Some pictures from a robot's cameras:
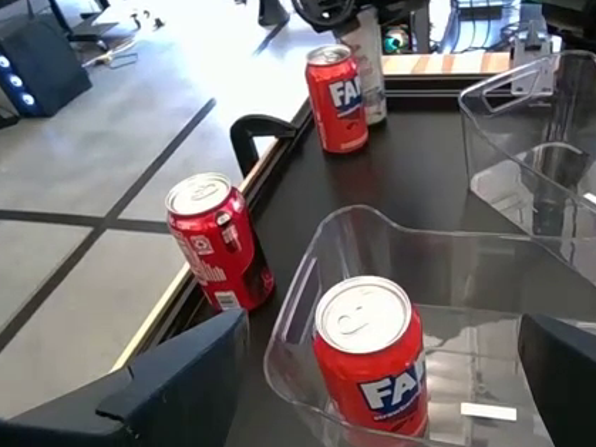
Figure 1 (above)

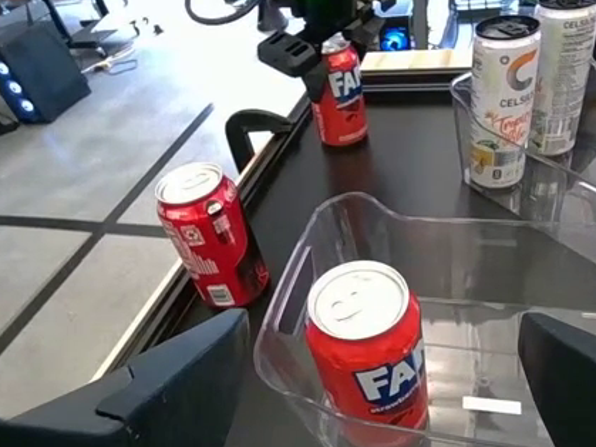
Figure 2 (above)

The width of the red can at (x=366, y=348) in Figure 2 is 6 cm.
